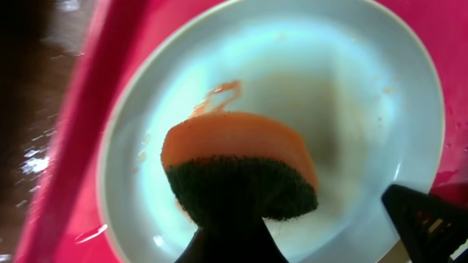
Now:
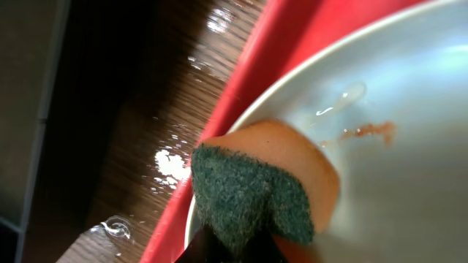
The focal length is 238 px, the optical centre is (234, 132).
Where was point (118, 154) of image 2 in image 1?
out of view
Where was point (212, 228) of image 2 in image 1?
on the gripper
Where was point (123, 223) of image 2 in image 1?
out of view
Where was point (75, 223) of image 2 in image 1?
out of view
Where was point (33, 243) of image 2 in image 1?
out of view
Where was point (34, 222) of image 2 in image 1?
out of view
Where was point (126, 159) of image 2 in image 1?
out of view
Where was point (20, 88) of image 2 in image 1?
out of view
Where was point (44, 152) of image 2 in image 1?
out of view
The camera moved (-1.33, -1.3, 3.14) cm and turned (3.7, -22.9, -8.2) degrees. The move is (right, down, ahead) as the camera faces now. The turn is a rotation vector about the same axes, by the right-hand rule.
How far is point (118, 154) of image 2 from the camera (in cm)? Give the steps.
In image 1: out of view, so can't triangulate
Depth by eye: about 11.5 cm
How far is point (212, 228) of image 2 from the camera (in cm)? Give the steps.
In image 1: it moves with the camera, so can't triangulate
Depth by eye: about 7.1 cm
